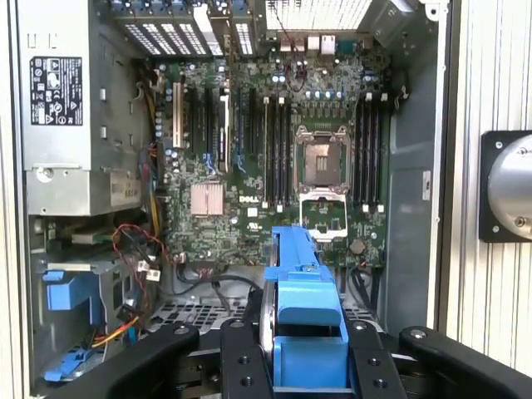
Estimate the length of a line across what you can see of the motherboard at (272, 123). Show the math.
Real size ≈ 23.8 cm
Edges: (272, 51), (272, 226)
Apparent size = 226 - 51 = 175 px
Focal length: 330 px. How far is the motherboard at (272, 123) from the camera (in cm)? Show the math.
Depth = focal length · real size / apparent size = 330 · 23.8 / 175 = 44.9 cm
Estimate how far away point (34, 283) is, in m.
0.33
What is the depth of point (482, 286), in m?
0.49
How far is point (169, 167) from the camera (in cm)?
46.0
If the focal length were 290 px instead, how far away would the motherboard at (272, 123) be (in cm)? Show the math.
Depth = focal length · real size / apparent size = 290 · 23.8 / 175 = 39.4 cm
